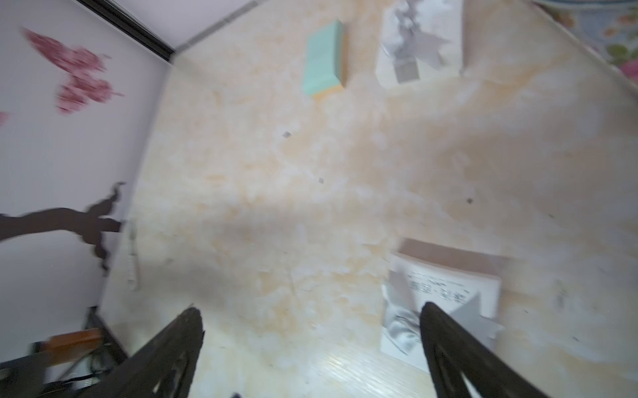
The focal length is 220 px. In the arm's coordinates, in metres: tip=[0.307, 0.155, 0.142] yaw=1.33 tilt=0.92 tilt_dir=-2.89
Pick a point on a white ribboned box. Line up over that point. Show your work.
White ribboned box: pixel (404, 78)
Where the gripper would land: (383, 295)
Offset right in the image ≈ 0.038 m
Offset up in the image ≈ 0.195 m
Image right, in the arm's axes = (cos(yaw), sin(yaw)) = (cos(1.33), sin(1.33)) = (0.238, 0.971)
Image up, in the arm's axes = (-sin(yaw), cos(yaw)) = (-0.971, 0.238)
Move = offset right × image right + offset up × image up = 0.038 × (0.238, 0.971) + 0.195 × (-0.971, 0.238) = (-0.180, 0.083) m
New position = tip + move = (0.307, 0.155) + (-0.180, 0.083) = (0.127, 0.238) m
Length of the move = √((-0.180)² + 0.083²) = 0.198 m
Lined up before the move (within 0.02 m)? 0.198 ≥ 0.02, so no
